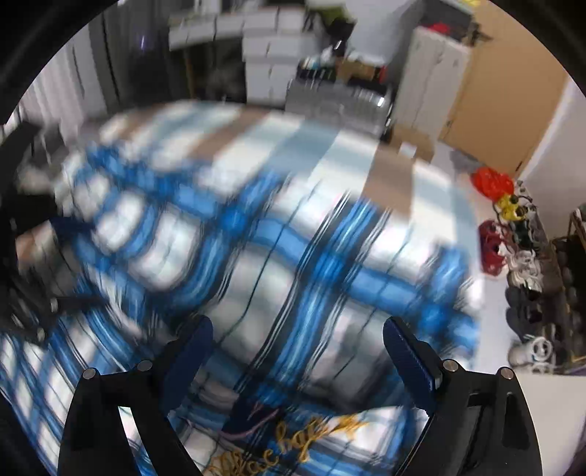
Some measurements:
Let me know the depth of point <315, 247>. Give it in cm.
15.3cm
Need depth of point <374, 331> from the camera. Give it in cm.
13.7cm
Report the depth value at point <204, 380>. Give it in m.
0.128m
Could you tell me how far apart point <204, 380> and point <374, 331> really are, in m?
0.121m
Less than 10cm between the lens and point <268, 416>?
nope
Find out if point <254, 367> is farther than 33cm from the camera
nope
